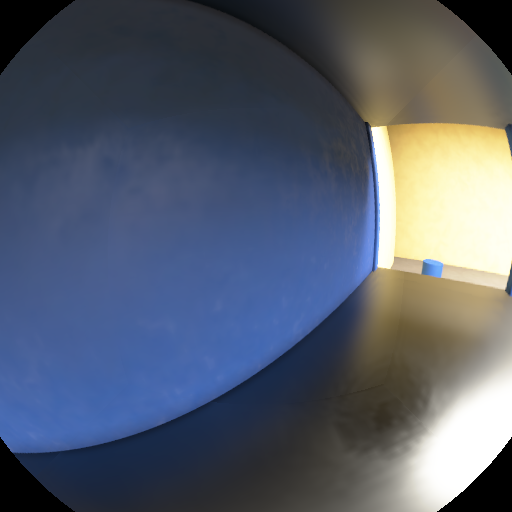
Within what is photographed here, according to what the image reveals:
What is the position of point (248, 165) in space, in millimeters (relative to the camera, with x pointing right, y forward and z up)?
(-10, 237, 123)

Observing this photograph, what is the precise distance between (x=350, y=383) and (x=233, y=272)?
27.8 cm

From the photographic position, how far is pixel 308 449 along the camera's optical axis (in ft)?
0.48

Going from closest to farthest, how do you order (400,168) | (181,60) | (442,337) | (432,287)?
1. (181,60)
2. (442,337)
3. (432,287)
4. (400,168)

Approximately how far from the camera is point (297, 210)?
0.32 metres

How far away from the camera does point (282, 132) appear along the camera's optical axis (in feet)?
0.89

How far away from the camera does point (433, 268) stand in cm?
226.4

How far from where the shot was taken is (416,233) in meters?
4.19

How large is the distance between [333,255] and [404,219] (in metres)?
5.96

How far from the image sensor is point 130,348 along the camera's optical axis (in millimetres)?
160

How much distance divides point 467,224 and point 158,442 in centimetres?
672.5

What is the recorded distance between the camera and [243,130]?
8.74 inches

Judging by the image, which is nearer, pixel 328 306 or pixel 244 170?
pixel 244 170

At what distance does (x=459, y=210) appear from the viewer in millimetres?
2947

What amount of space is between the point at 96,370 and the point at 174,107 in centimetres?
31.0

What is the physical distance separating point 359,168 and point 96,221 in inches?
27.97

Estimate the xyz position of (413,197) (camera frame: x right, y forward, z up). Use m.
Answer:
(4.654, 4.027, 1.729)

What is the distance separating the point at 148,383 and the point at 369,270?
86.3 cm

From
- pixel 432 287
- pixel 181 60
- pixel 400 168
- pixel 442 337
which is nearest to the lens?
pixel 181 60

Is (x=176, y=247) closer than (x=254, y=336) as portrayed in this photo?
Yes

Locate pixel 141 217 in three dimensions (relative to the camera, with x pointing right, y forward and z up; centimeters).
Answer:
(-11.2, 15.9, 3.8)

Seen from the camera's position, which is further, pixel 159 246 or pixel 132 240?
pixel 159 246

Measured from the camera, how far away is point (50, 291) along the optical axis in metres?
0.10
